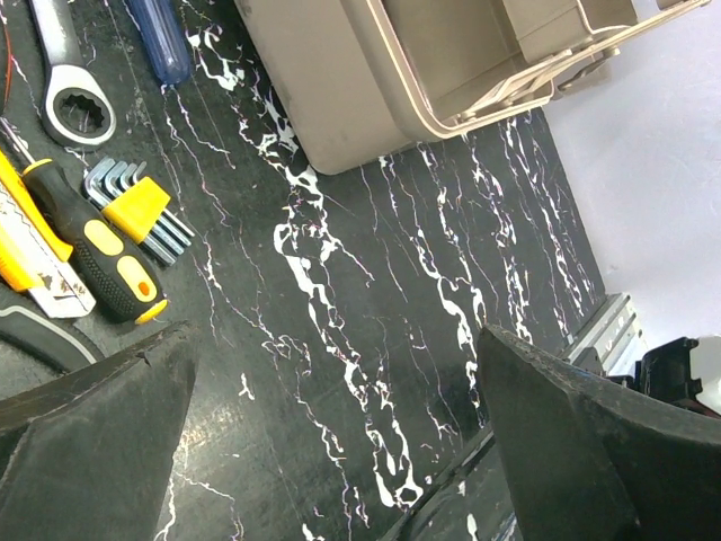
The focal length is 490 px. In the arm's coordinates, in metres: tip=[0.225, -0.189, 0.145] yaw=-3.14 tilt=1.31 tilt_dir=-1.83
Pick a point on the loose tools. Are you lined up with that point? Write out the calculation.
Loose tools: pixel (90, 241)
Going straight down, the gripper lands at: (155, 373)
Error right in the picture ≈ -0.045 m
Error up in the picture ≈ 0.052 m
Picture right, in the arm's axes = (cos(yaw), sin(yaw)) = (cos(-3.14), sin(-3.14)) = (-1.000, -0.002)
Picture up, in the arm's axes = (-sin(yaw), cos(yaw)) = (0.002, -1.000)
Move = error right × picture right + error up × picture up = -0.045 × (-1.000, -0.002) + 0.052 × (0.002, -1.000) = (0.045, -0.052) m
Goal = tip + move = (0.225, -0.189) + (0.045, -0.052) = (0.270, -0.241) m
Length of the move = √(0.045² + (-0.052)²) = 0.069 m
Lined up (within 0.02 m)? 0.069 ≥ 0.02, so no
